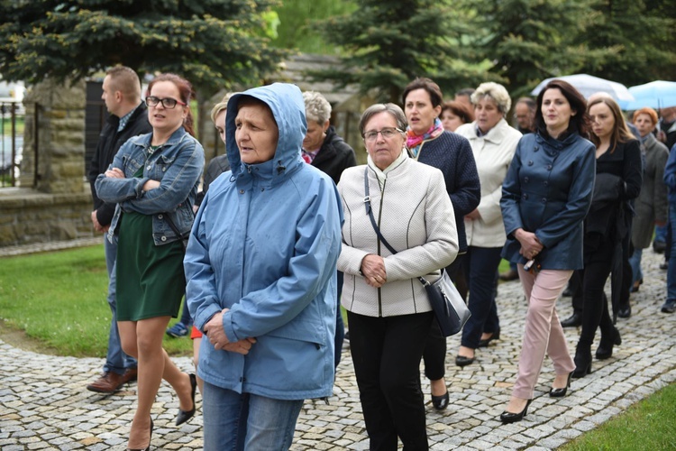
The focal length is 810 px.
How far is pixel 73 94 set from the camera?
45.0 feet

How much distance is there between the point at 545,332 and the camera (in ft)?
18.6

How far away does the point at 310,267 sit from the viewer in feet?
10.9

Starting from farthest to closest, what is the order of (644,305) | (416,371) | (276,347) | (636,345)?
(644,305) > (636,345) > (416,371) > (276,347)

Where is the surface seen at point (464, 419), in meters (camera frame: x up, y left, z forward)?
(-1.33, -0.86, 5.53)

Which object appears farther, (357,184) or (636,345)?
(636,345)

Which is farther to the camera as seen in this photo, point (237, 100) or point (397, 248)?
point (397, 248)

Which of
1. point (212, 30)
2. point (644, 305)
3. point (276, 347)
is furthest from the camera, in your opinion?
point (212, 30)

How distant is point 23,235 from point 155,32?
419 cm

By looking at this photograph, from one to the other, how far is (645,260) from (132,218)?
9.67m

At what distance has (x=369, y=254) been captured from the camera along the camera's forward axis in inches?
175

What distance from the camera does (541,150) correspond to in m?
5.82

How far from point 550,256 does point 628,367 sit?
70.4 inches

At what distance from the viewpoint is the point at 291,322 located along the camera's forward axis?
133 inches

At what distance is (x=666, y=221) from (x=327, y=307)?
7.53 meters

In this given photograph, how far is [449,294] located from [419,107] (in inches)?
70.9

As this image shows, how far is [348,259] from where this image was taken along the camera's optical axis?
449 centimetres

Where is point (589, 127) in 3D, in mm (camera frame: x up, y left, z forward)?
(701, -1799, 5805)

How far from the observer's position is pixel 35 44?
11.0 meters

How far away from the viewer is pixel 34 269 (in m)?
10.9

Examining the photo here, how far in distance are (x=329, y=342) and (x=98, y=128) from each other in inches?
477

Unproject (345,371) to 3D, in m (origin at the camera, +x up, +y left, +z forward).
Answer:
(-1.22, -0.06, 6.79)

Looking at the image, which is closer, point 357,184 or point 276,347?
point 276,347
